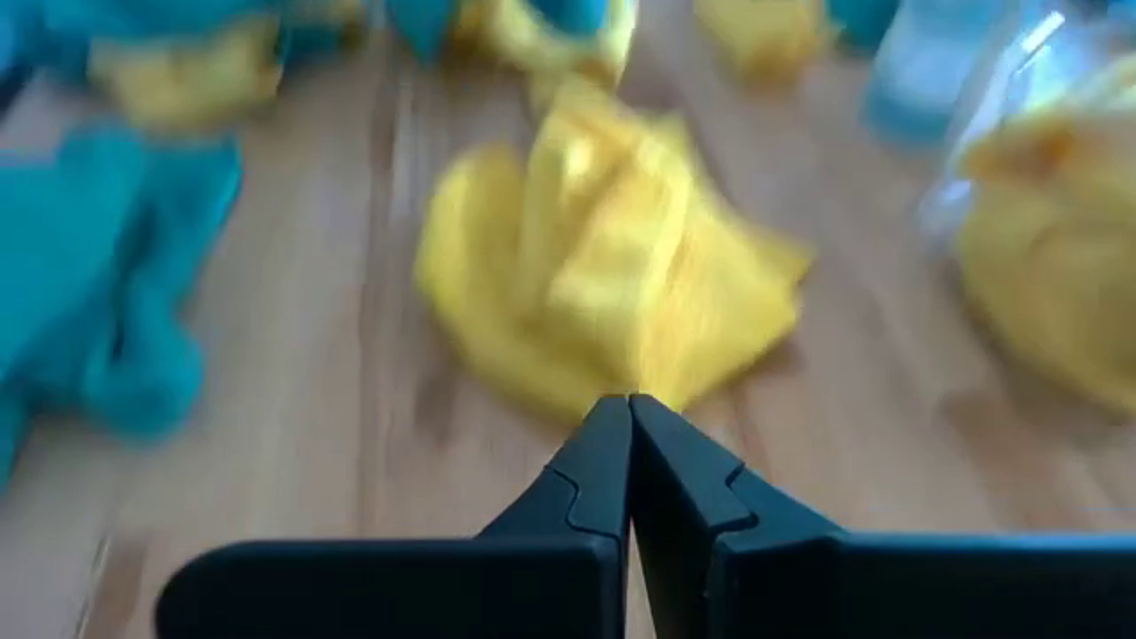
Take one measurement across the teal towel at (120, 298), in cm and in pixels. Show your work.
Physical size ≈ 12.2 cm
Edge pixels: (120, 128), (120, 432)
Size in the image = 432 − 128 = 304 px
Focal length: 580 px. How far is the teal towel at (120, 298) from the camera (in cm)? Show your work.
Depth = focal length × physical size ÷ size in the image = 580 × 12.2 ÷ 304 = 23.3 cm
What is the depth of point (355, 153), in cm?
32.1
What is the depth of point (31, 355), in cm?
19.5
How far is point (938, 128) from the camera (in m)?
0.31
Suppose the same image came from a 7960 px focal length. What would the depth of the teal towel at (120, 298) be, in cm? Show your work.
Depth = focal length × physical size ÷ size in the image = 7960 × 12.2 ÷ 304 = 319.4 cm
